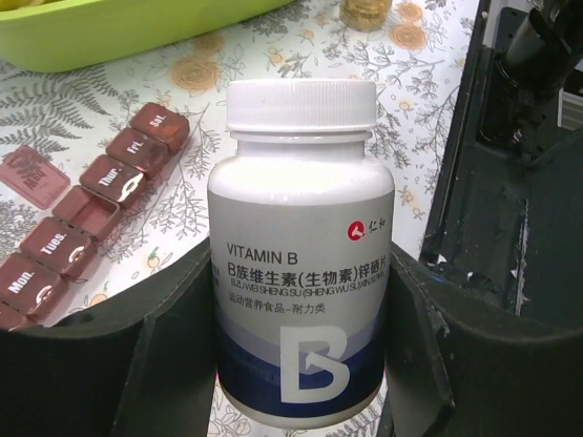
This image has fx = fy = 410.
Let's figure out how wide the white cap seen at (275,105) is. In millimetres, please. Looks like 12 mm.
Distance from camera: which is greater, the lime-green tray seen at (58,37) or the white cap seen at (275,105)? That would be the lime-green tray.
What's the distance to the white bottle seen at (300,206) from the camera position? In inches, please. Approximately 3.6 in.
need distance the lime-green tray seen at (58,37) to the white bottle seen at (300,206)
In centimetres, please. Roughly 31.5 cm.
